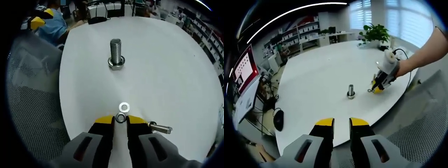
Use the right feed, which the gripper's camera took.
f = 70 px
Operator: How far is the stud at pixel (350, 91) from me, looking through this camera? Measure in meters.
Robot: 0.303 m.
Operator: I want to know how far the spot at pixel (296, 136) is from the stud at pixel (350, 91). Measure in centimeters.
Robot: 30.2 cm.
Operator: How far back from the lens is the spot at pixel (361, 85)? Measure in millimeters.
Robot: 377 mm.
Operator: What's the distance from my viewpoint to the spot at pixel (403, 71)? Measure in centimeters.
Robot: 20.0 cm.
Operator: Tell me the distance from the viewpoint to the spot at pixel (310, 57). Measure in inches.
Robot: 29.5 in.
